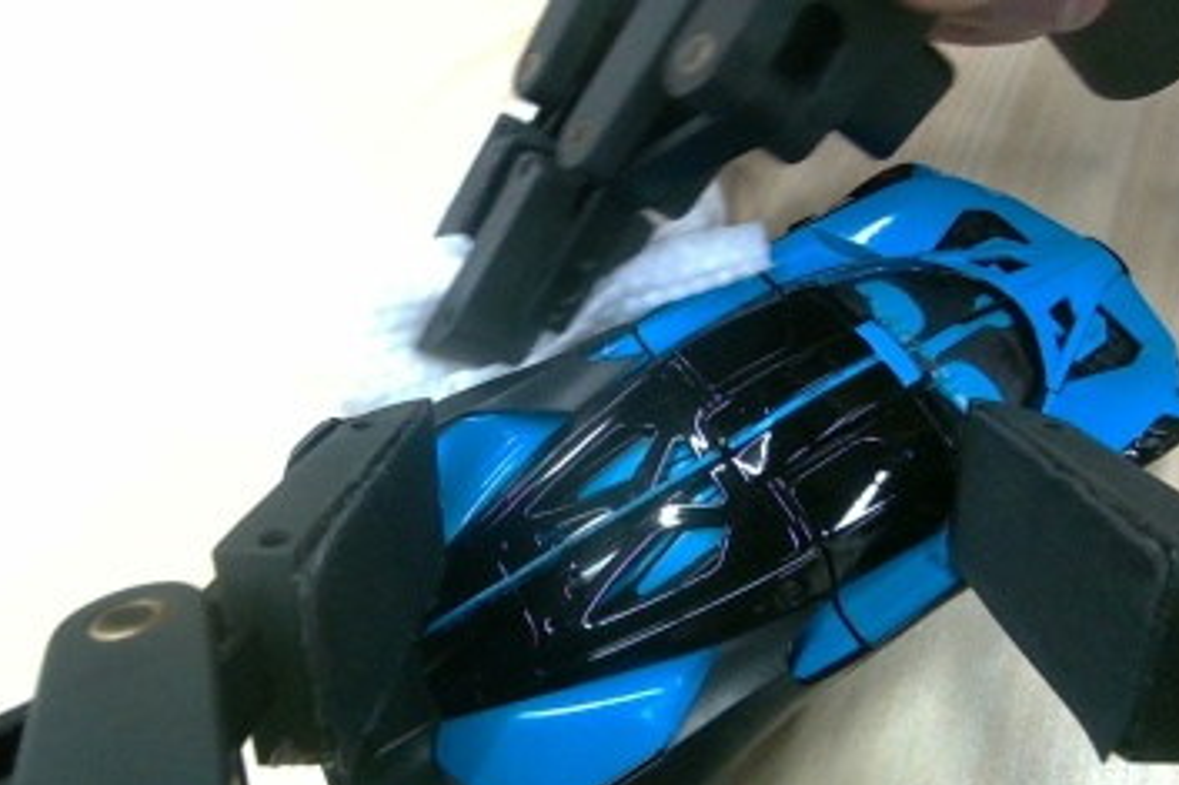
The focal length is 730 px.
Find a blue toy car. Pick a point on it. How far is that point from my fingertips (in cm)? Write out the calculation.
Where the fingertips would meet: pixel (690, 449), depth ≈ 11.4 cm
Blue toy car: pixel (699, 476), depth ≈ 9.6 cm
Ahead = object depth - fingertip depth = 9.6 - 11.4 = -1.8 cm
Right of the fingertips ≈ 0.0 cm
Down from the fingertips ≈ 0.2 cm
Distance = sqrt(ahead^2 + right^2 + down^2) = sqrt((-1.8)^2 + 0.0^2 + 0.2^2) = 1.8 cm
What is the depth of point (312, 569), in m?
0.06
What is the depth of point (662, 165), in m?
0.10
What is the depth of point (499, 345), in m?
0.12
